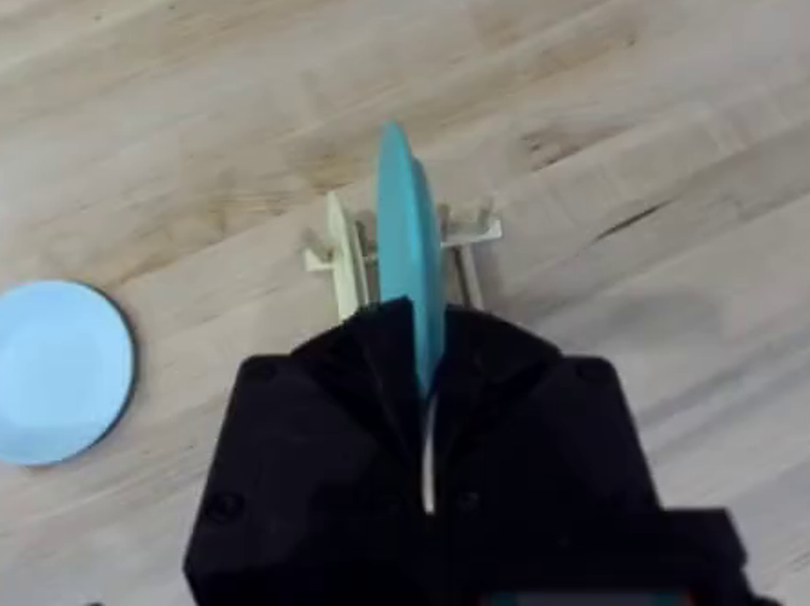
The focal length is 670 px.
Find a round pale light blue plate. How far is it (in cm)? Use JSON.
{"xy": [44, 361], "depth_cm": 42.3}
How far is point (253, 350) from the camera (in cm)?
42.6
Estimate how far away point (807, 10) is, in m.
0.465
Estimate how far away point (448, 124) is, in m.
0.454
